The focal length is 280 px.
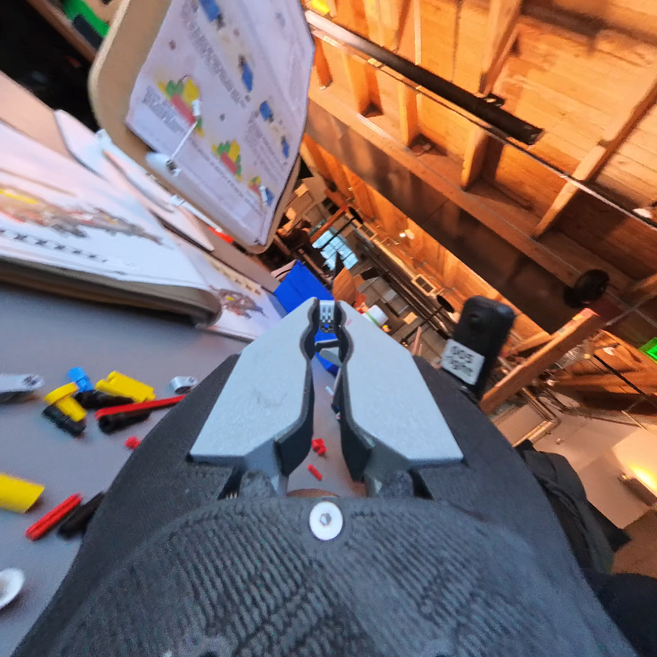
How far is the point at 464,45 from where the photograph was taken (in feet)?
9.46

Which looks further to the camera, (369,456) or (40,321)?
(40,321)

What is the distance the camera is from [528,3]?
89.16 inches

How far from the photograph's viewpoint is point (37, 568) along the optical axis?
0.273ft

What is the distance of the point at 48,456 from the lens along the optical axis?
0.343 feet

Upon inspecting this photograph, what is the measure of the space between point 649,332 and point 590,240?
1260 millimetres

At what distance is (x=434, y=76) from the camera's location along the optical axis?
9.687 ft

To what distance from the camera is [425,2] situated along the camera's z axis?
290.8cm

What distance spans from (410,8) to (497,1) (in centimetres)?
139.2

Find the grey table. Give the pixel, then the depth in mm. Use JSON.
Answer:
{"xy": [89, 337], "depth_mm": 157}

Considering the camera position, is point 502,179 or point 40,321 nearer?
point 40,321

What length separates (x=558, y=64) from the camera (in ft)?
7.83

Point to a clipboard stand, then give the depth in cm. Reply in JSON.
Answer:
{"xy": [213, 124], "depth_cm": 36.4}

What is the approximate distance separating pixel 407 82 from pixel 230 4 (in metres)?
4.13

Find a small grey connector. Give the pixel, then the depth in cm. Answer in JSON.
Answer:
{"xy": [327, 314], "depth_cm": 13.5}

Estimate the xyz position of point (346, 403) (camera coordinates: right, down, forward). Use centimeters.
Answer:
(0.5, 2.1, 7.7)

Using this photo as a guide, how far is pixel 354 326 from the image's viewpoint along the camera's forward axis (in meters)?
0.11

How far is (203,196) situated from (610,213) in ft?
13.73

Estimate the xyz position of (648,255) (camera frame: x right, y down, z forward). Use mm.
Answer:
(3381, -774, 2908)

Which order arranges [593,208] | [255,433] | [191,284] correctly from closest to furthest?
1. [255,433]
2. [191,284]
3. [593,208]
